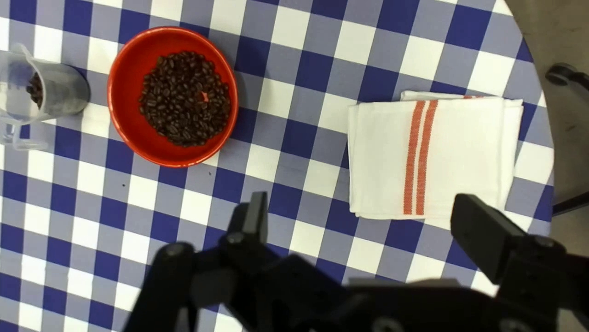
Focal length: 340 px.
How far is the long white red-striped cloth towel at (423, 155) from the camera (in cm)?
39.6
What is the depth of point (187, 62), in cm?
41.8
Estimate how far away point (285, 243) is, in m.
0.468
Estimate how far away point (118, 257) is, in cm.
50.3
